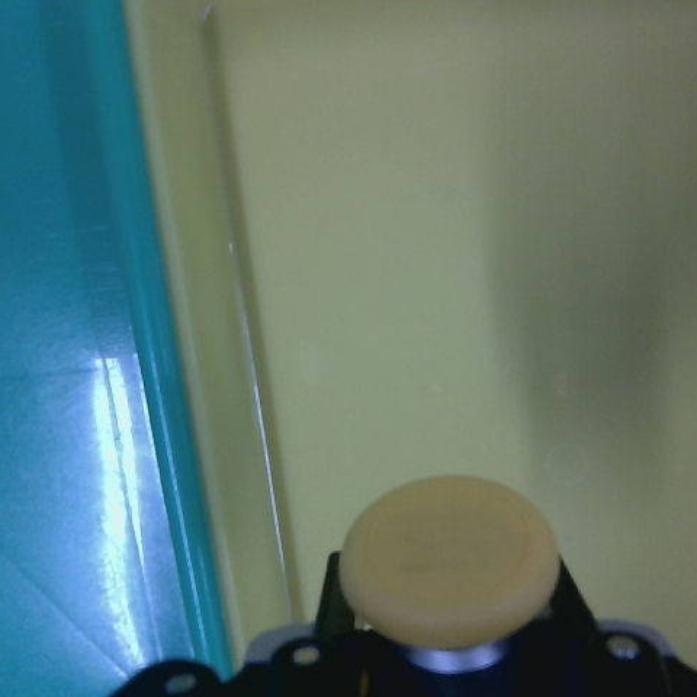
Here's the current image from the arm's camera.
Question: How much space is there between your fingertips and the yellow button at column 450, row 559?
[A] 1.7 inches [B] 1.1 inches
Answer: [A]

